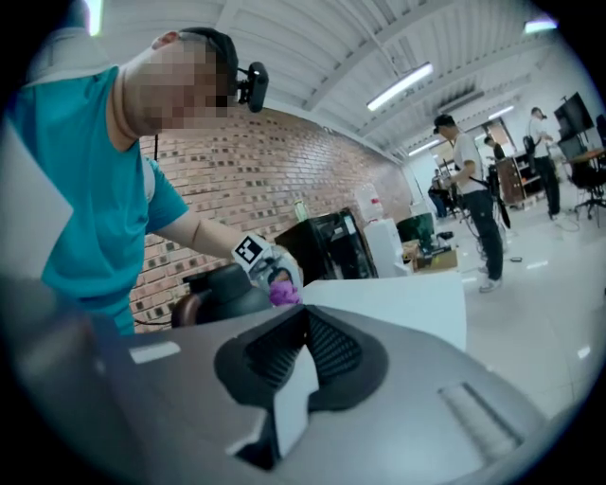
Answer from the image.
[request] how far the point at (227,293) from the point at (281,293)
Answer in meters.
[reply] Approximately 0.14 metres
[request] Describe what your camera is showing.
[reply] A person in a teal shirt with a head-mounted device reaches toward a crumpled purple item on a white surface beside a brick wall, while other people stand in the bright room behind.
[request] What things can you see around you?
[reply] I can see a crumpled purple item, a white surface, a black boxy appliance, a water dispenser, a brick wall, ceiling lights, chairs and several people.
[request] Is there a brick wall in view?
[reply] Yes, a brick wall runs along the room behind the person in teal.
